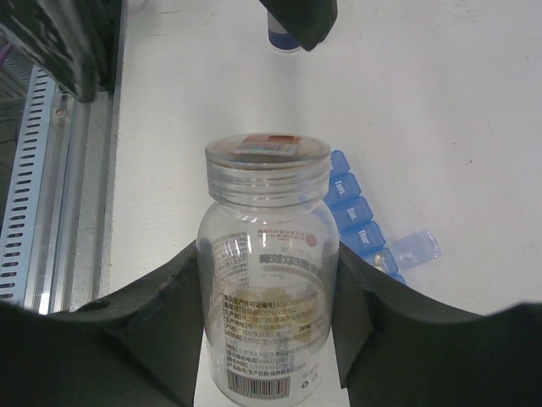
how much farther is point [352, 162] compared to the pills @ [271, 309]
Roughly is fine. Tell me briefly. Just about 28 centimetres.
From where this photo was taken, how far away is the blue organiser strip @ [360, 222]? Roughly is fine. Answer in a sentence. That's 33 centimetres.
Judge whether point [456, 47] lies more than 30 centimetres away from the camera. yep
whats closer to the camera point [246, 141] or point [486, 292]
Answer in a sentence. That's point [246, 141].
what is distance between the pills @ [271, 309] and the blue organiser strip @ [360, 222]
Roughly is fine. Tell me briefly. approx 24 centimetres
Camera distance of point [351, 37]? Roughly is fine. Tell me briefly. Estimated at 44 centimetres.
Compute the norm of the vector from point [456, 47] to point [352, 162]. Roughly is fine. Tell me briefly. 22 centimetres
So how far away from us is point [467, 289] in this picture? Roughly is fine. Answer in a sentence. Point [467, 289] sits about 33 centimetres away.
